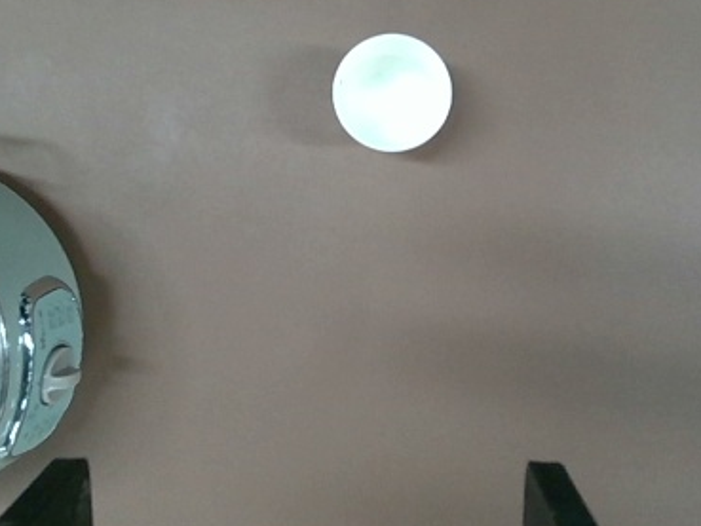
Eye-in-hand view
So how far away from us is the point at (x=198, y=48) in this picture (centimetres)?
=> Roughly 55.7 centimeters.
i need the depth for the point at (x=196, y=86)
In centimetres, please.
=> Somewhere near 56.0 centimeters.
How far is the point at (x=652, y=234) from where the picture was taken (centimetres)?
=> Roughly 56.3 centimeters.
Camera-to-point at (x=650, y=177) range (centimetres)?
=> Roughly 55.9 centimeters.
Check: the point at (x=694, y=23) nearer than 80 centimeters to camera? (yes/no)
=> Yes.
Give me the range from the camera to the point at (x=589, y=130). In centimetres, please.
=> The camera is 55.6 centimeters from the point at (x=589, y=130).
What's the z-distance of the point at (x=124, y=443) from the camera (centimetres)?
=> I'd estimate 58.8 centimeters.
